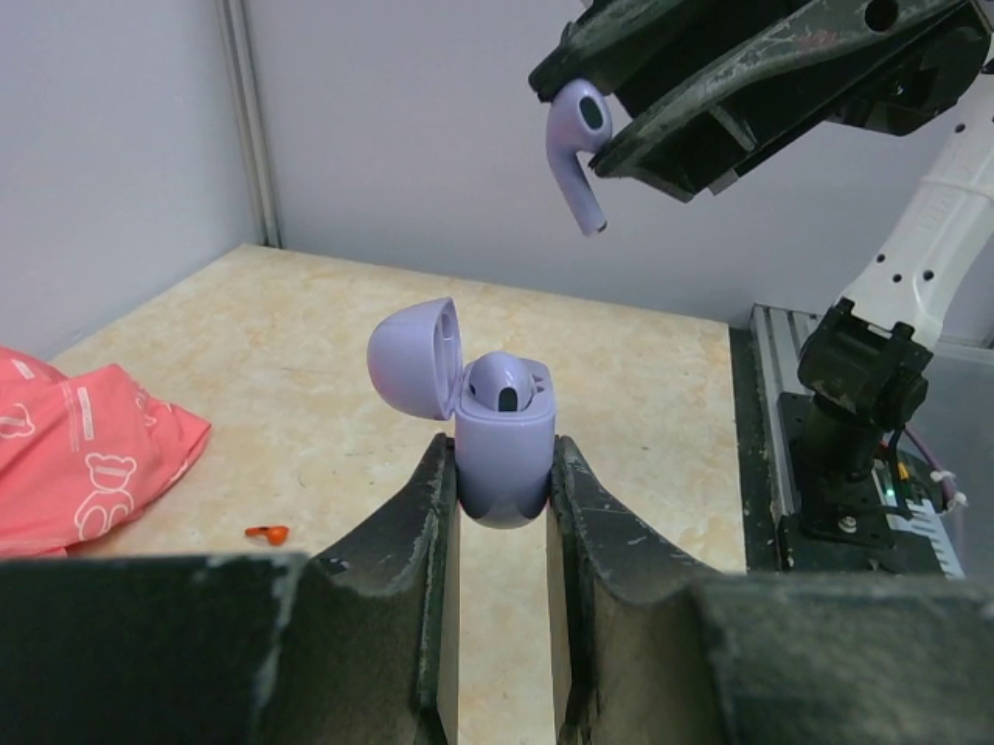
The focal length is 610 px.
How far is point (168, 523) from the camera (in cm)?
46.1
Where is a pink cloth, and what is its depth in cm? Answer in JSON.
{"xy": [95, 449], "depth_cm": 43.9}
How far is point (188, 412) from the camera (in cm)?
53.6
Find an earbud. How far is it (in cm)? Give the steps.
Position in the image: (578, 128)
Edges: (574, 214), (581, 79)
Size in pixels = sqrt((581 - 574)^2 + (214 - 79)^2) = 135 px
Actual size ≈ 2.8 cm
Distance from the camera = focal length * actual size / size in pixels = 610 * 2.8 / 135 = 12.7 cm
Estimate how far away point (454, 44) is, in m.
0.735
